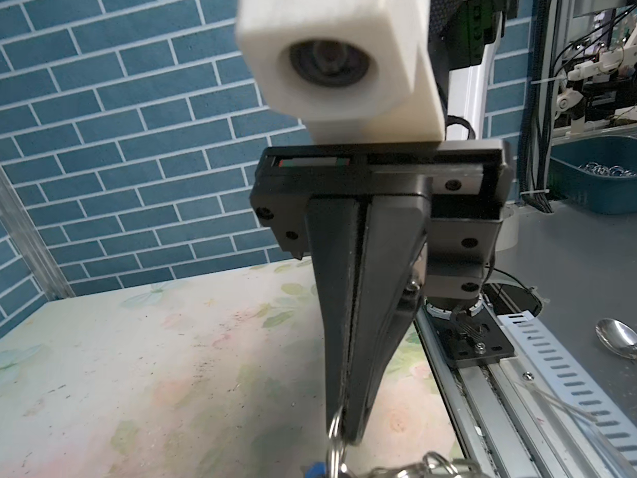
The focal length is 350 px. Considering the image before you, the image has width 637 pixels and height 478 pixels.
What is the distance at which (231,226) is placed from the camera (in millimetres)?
736

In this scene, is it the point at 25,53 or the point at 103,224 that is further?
the point at 103,224

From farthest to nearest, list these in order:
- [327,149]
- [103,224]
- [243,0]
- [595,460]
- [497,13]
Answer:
[103,224], [595,460], [497,13], [327,149], [243,0]

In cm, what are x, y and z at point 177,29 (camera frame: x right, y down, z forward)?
(-22.9, -31.3, 62.3)

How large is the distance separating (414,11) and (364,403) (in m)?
0.10

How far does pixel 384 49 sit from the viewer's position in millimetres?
74

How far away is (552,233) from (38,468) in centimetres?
75.3

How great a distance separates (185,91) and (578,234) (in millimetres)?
699

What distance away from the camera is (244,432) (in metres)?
0.33

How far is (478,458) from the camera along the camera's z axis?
26.1cm

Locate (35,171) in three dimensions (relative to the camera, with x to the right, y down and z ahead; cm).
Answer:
(-54.4, -11.6, 70.9)

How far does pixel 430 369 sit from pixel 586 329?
18.1 centimetres

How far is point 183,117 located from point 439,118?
0.63 metres

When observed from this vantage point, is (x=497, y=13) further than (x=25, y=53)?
No

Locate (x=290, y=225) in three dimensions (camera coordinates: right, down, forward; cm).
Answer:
(-1.3, -0.4, 16.3)

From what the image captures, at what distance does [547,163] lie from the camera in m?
0.66

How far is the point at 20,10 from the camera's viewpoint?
0.62m

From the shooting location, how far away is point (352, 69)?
85 millimetres

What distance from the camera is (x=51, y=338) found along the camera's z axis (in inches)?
23.03

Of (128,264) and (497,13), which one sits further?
(128,264)

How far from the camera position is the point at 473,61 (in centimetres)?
22.0

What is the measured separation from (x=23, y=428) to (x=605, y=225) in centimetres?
86.7

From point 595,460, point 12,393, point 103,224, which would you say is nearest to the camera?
point 595,460
